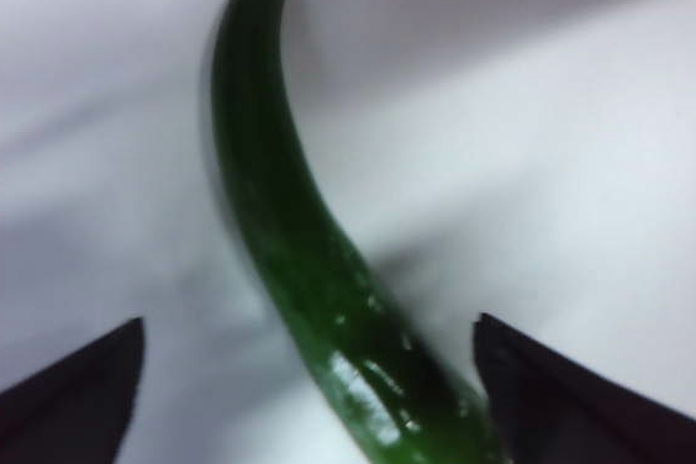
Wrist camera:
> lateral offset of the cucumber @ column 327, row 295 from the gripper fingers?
4 mm to the right
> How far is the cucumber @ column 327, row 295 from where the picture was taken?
Around 128 mm
